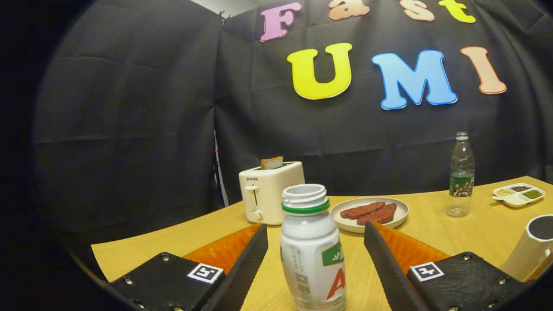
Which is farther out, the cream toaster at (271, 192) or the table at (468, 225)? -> cream toaster
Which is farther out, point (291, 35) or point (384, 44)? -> point (291, 35)
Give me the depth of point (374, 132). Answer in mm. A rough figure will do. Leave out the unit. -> 682
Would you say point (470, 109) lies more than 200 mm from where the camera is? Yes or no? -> Yes.
